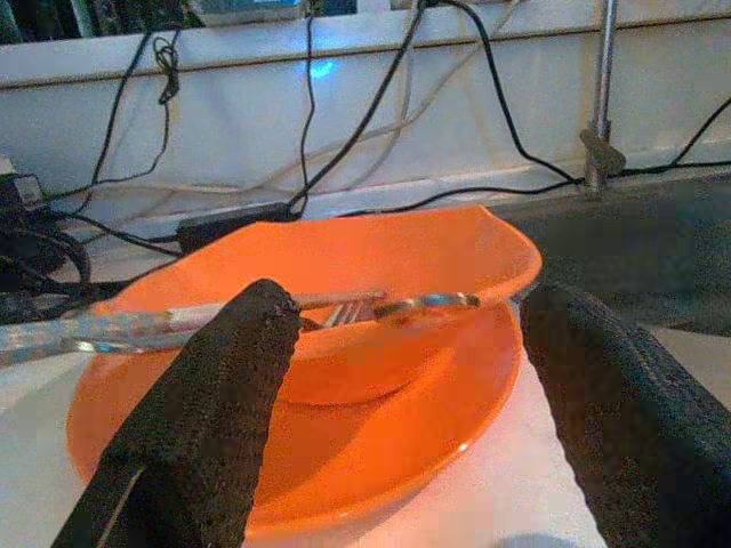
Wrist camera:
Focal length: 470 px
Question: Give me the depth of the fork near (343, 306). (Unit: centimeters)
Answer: It's about 25.2 centimetres away.

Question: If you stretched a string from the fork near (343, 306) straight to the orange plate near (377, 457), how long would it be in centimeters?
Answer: ~9.5 centimetres

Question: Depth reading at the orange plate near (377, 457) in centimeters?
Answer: Somewhere near 17.5 centimetres.

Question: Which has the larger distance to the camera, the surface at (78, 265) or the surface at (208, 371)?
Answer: The more distant is the surface at (78, 265).

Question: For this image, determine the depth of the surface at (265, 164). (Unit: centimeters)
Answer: Approximately 56.2 centimetres.

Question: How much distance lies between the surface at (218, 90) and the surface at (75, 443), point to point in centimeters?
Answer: My estimate is 45.1 centimetres.

